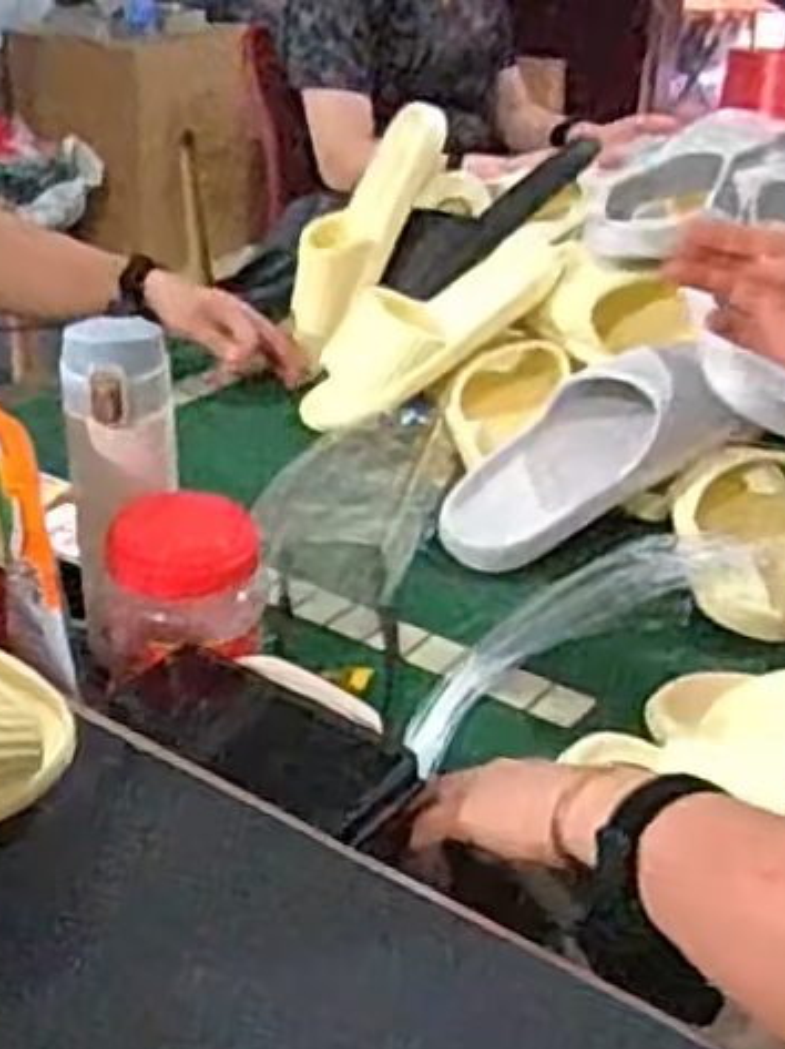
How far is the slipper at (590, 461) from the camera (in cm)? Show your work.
Opposite edges: (438, 541), (704, 376)
Real size across the line of sight ≈ 23.5 cm
Apparent size = √((704 − 438)² + (541 − 376)²) = 313 px
Focal length ≈ 1360 px
Distance = focal length × real size / apparent size = 1360 × 23.5 / 313 = 102.1 cm
